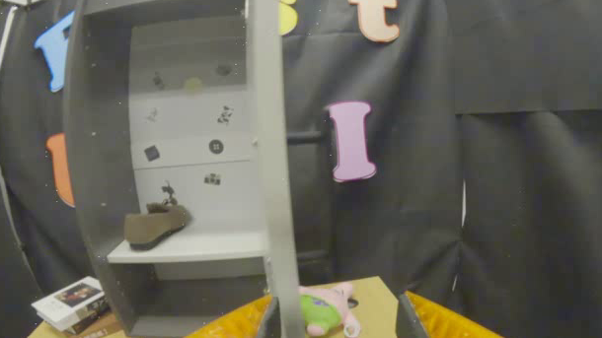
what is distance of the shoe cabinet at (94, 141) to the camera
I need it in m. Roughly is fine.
roughly 0.58m
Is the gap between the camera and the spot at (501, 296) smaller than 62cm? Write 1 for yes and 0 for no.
0
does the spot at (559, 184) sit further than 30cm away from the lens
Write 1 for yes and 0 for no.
1
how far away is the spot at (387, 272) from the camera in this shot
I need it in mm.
roughly 1269mm
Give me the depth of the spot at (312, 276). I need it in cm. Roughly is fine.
roughly 121cm
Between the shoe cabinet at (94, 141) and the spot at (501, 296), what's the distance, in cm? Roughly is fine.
roughly 137cm
